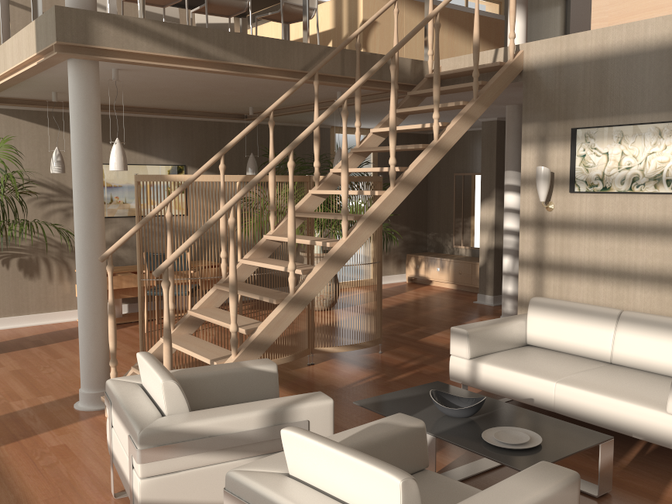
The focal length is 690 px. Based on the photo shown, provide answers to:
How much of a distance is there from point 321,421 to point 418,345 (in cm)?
361

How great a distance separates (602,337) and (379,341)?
7.50 feet

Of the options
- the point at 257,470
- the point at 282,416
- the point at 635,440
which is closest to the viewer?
the point at 257,470

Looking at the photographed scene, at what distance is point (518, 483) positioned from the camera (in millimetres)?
2280

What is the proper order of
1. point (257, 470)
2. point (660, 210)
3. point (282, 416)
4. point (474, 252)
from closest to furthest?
point (257, 470) → point (282, 416) → point (660, 210) → point (474, 252)

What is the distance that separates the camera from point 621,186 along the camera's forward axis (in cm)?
486

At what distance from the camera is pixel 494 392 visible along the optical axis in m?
4.51

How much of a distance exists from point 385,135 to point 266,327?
2.37 metres

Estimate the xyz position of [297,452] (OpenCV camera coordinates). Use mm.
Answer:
(-130, 681, 2338)

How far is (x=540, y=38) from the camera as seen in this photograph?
1261 cm

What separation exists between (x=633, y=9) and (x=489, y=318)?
4.00 meters

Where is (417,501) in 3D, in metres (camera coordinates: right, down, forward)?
(0.24, 0.74, 2.04)

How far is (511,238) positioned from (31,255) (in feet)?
17.3

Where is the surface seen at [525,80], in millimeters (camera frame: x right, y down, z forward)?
(1529, -1381, 5498)

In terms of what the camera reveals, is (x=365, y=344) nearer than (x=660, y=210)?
No

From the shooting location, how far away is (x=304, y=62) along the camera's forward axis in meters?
5.53

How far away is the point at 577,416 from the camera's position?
13.1 ft

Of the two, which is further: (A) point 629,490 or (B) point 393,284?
(B) point 393,284

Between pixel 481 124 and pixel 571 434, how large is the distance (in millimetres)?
5980

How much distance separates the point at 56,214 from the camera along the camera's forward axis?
7836 mm

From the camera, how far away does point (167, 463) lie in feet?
9.43

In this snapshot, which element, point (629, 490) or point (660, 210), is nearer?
point (629, 490)

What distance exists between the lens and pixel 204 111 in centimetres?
865
